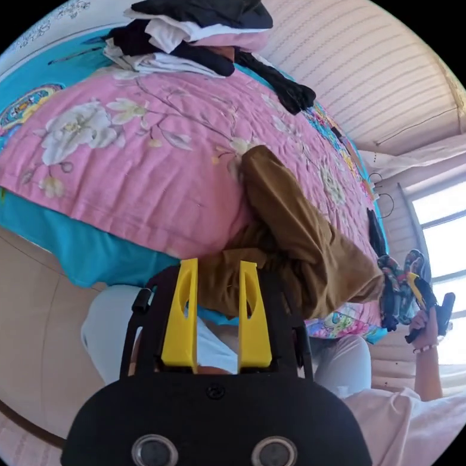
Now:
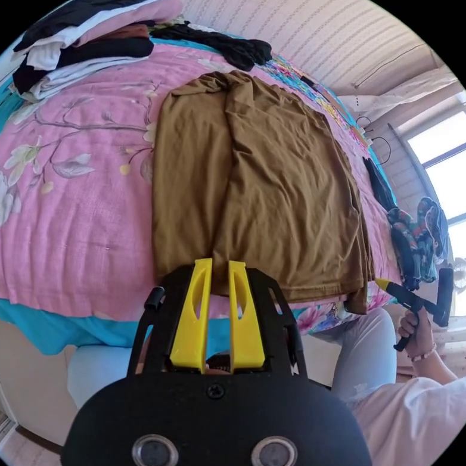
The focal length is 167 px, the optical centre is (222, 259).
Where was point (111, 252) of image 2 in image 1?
[201, 210]
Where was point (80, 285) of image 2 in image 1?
[168, 222]
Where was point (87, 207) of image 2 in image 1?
[187, 172]
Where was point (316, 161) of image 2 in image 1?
[330, 201]
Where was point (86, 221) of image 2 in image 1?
[185, 182]
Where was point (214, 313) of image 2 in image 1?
hidden
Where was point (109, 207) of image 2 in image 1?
[203, 180]
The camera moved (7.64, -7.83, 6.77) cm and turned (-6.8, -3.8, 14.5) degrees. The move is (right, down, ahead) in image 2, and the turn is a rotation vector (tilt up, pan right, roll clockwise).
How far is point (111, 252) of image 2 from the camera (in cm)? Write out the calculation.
Same point in image 1: (201, 210)
Lens distortion: too large to triangulate
Depth ~ 14.6 cm
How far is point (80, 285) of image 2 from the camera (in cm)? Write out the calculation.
Same point in image 1: (168, 222)
Lens distortion: too large to triangulate
Depth ~ 13.3 cm
